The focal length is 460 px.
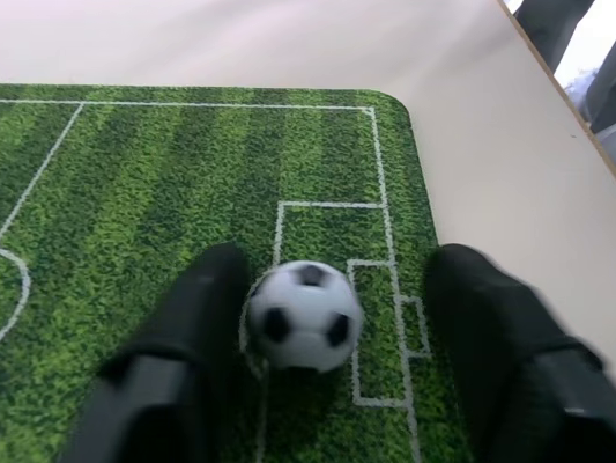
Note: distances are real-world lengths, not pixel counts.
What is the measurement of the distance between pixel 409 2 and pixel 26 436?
239 mm

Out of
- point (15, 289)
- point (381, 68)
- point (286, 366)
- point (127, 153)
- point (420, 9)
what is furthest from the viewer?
point (420, 9)

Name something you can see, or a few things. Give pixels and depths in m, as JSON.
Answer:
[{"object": "soccer ball", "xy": [304, 317], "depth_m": 0.084}]

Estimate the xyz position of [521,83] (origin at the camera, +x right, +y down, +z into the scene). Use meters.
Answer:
(0.082, -0.057, 0.176)

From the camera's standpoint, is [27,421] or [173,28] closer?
[27,421]

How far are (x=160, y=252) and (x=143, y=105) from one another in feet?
0.240

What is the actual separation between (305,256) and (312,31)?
0.458 feet

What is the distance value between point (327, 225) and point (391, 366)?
0.043m

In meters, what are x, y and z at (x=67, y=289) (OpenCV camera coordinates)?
(-0.058, 0.014, 0.109)

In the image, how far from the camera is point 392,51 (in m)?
0.196

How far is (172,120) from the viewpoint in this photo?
0.158 m

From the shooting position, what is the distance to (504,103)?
0.166 metres

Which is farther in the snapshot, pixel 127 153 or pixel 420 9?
pixel 420 9

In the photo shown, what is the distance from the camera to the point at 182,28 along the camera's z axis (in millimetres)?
220

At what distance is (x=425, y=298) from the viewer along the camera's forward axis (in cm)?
10.5

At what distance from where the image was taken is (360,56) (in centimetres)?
19.4

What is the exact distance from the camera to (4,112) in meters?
0.166

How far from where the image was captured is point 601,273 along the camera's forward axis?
11.2cm
